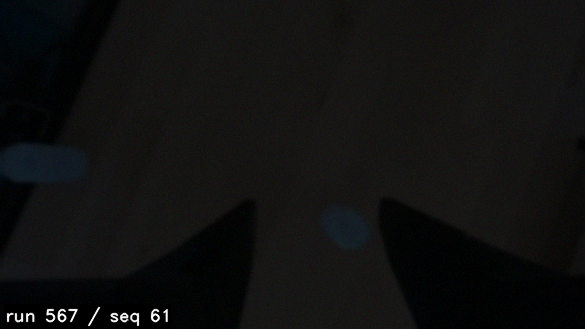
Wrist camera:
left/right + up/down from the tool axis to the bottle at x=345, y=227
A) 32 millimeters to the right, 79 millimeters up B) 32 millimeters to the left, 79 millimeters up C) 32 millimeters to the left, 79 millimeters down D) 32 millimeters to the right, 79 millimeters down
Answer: D
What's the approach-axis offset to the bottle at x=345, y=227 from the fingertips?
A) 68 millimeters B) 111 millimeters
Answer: B
